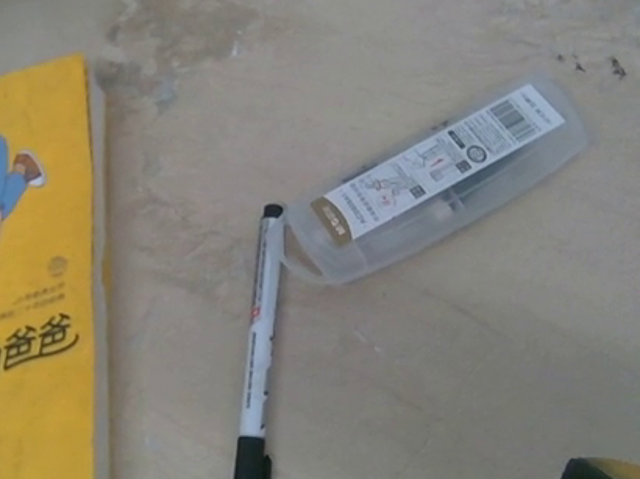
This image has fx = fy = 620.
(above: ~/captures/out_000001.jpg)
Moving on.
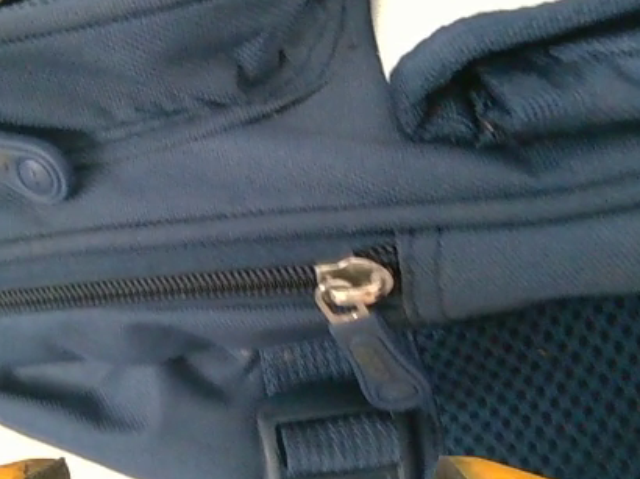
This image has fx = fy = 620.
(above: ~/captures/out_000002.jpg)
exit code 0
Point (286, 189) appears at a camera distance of 115 mm.
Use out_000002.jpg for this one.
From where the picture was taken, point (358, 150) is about 115 mm away.
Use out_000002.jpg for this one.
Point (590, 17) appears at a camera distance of 103 mm.
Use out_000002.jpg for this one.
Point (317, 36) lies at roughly 125 mm from the camera.
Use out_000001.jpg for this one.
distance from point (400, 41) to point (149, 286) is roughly 174 mm
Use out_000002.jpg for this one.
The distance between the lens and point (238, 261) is 124 mm.
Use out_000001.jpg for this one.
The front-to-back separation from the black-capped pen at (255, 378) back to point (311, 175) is 44 mm.
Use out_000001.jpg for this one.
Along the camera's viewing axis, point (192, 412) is 246 mm out.
